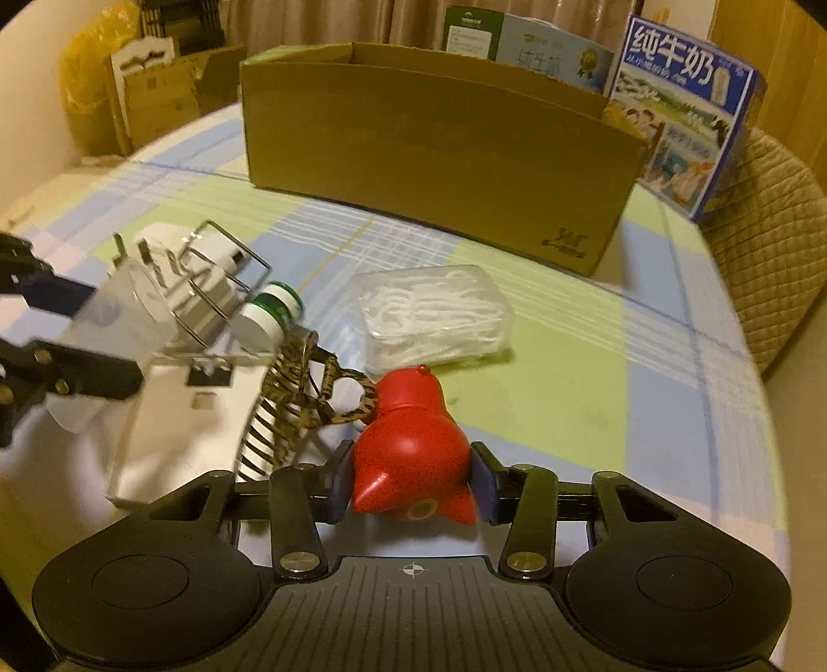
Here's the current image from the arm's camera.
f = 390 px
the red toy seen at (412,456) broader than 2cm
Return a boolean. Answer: true
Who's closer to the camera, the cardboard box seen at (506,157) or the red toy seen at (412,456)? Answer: The red toy is closer.
